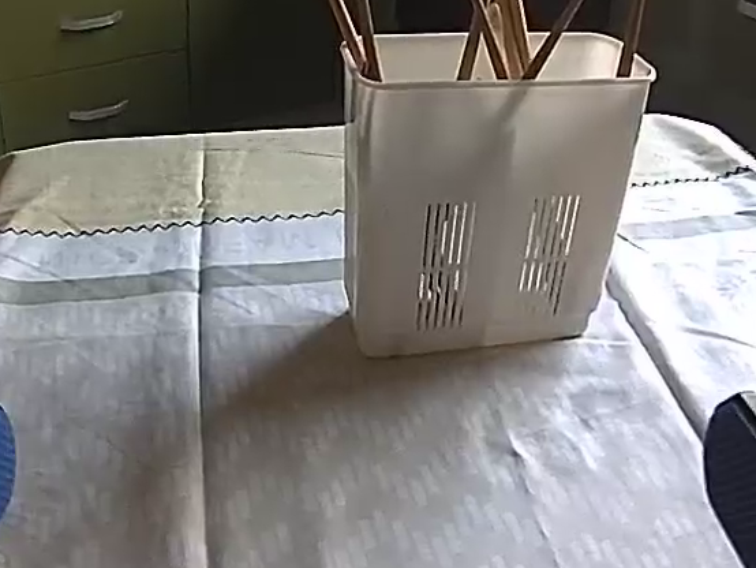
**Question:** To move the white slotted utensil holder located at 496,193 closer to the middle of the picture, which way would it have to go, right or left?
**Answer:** left

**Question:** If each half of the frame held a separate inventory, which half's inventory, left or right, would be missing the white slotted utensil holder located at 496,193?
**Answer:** left

